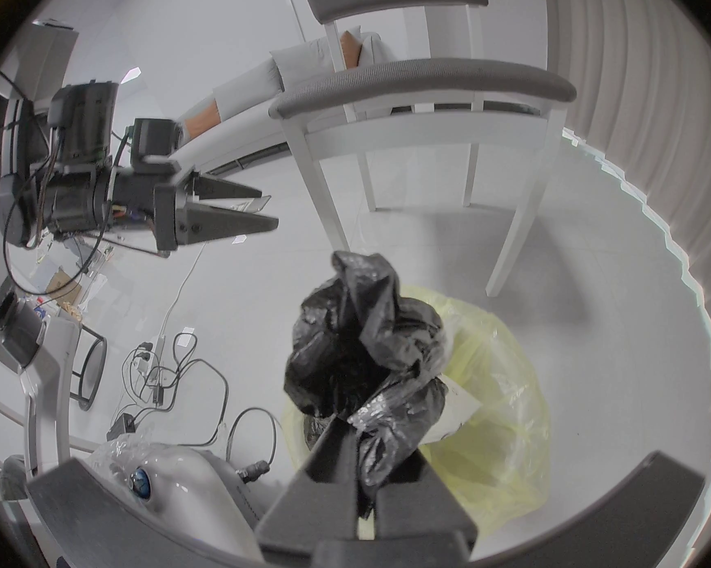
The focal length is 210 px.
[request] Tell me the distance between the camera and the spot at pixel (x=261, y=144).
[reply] 131.5 cm.
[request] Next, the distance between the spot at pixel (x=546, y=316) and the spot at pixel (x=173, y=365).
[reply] 111.3 cm.
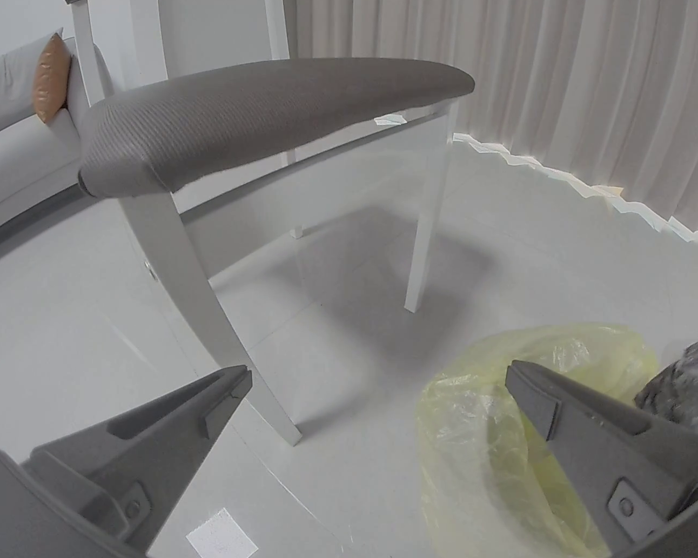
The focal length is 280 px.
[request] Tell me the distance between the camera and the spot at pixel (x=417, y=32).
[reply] 105.8 cm.
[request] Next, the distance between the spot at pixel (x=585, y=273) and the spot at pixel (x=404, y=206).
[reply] 57.4 cm.
